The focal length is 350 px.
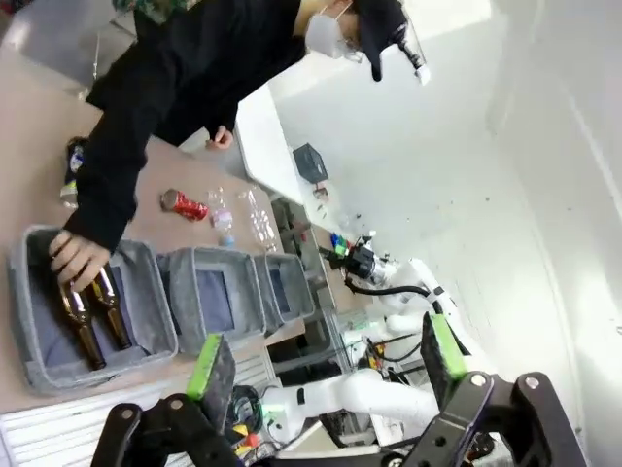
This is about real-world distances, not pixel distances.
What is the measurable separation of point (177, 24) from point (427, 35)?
203.8 centimetres

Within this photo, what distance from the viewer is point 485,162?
340.2 cm

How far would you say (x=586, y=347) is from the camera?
2476 millimetres

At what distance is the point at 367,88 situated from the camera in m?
2.563

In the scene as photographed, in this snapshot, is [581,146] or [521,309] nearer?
[581,146]

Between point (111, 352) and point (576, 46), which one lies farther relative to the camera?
point (576, 46)

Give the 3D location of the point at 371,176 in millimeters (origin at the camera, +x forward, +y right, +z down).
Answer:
(3745, 646, -675)

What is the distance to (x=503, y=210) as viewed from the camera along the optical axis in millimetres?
3278

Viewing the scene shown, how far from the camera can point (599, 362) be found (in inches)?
87.50

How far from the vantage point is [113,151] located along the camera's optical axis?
1.488ft

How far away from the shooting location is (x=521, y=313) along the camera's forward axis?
3081 mm

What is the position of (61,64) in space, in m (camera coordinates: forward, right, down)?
(1.387, -1.361, -0.944)

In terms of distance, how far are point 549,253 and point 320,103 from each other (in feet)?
8.759

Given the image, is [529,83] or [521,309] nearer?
[529,83]

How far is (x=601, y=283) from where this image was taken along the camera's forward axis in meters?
2.070

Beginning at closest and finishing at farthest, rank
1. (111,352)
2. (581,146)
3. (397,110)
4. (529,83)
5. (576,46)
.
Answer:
(111,352)
(576,46)
(581,146)
(529,83)
(397,110)

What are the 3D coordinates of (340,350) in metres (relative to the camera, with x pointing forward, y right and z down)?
(2.080, 0.174, 0.687)

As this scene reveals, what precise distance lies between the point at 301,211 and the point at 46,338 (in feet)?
5.757

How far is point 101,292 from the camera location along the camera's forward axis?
499 millimetres

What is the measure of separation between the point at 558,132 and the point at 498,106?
2.843ft

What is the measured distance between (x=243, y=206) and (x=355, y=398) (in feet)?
2.411

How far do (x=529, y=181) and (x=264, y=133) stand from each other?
8.940ft

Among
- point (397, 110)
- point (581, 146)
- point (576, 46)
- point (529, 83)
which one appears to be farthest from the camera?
point (397, 110)
